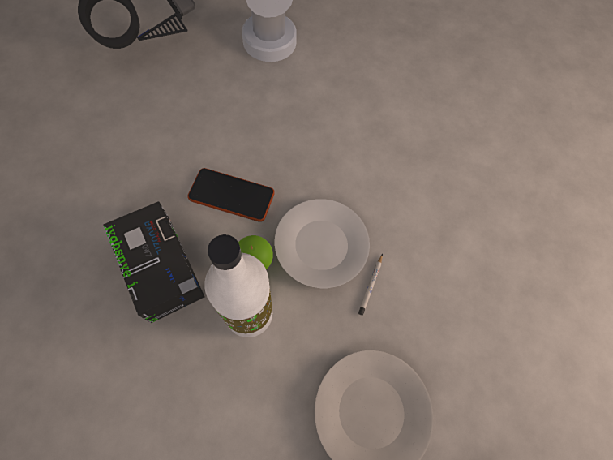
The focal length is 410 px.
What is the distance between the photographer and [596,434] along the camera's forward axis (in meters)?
0.614

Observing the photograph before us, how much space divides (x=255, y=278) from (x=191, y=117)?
0.472m

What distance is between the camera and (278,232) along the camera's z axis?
698 millimetres

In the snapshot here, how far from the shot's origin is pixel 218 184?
0.739 meters

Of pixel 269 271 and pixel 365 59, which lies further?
pixel 365 59

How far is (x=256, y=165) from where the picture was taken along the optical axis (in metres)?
0.768

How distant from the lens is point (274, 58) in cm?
85.7

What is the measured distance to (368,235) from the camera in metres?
0.703

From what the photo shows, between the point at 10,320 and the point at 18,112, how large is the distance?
1.326 feet

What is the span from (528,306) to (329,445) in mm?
403

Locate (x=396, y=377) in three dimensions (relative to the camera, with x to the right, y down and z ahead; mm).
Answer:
(137, 227, 623)

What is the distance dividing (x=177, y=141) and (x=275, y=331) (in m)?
0.405

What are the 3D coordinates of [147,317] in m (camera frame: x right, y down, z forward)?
(-0.239, 0.131, 0.614)

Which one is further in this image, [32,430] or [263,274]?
[32,430]

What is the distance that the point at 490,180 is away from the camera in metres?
0.782

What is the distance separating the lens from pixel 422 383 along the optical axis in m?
0.609
